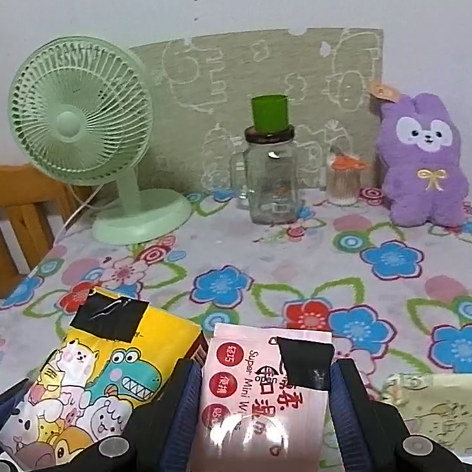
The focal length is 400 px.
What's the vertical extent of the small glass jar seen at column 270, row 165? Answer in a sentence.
It stands 135 millimeters high.
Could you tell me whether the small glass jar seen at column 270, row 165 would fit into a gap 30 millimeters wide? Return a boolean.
false
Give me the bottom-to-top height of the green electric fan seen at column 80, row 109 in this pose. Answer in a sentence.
I'd say 305 millimeters.
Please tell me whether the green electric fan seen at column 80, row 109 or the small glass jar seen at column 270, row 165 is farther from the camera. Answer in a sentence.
The small glass jar is the more distant one.
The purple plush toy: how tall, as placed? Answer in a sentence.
It's 158 millimeters tall.
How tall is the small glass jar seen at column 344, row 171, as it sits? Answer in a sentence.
Its top is 81 millimeters up.
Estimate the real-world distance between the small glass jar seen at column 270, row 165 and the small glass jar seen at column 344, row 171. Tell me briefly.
Approximately 124 millimeters.
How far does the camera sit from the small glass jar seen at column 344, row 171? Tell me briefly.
About 600 millimeters from the camera.
